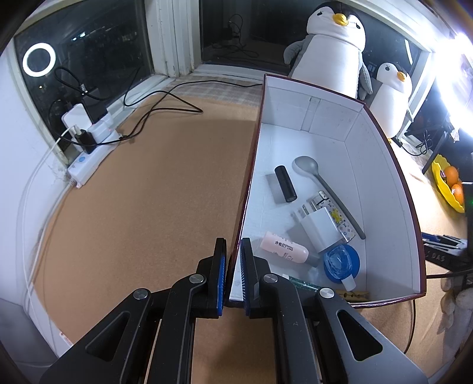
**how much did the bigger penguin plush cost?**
Can't tell what it cost from the photo.

**How far away does the blue lid at (341, 263) sit from the point where this was shot? Reply in plain English.**
That's 7.0 inches.

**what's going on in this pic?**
A black gripper is over an open box holding a spoon, a tube and other small items on a tan tabletop, with penguin plushies and windows behind.

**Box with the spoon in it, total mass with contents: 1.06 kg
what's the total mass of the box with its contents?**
1.06 kg

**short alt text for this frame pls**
Gripper above an open box of small items

